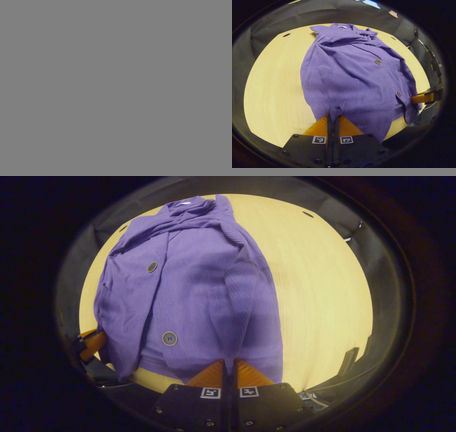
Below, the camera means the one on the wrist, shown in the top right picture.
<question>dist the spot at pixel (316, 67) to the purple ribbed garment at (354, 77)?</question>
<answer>It's about 0.106 m.</answer>
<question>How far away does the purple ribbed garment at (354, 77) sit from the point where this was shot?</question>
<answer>The depth is 0.190 m.</answer>
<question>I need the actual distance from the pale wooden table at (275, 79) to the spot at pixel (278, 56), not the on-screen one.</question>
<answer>Roughly 0.139 m in a straight line.</answer>
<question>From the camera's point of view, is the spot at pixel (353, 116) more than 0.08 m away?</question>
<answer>Yes.</answer>
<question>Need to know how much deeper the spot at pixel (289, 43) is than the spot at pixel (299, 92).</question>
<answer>The spot at pixel (289, 43) is 0.091 m farther back.</answer>
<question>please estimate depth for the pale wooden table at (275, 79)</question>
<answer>It's roughly 0.165 m from the lens.</answer>
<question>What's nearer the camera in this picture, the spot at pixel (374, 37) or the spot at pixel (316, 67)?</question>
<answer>The closer one is the spot at pixel (316, 67).</answer>
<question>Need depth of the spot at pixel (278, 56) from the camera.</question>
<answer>The spot at pixel (278, 56) sits about 0.208 m away.</answer>
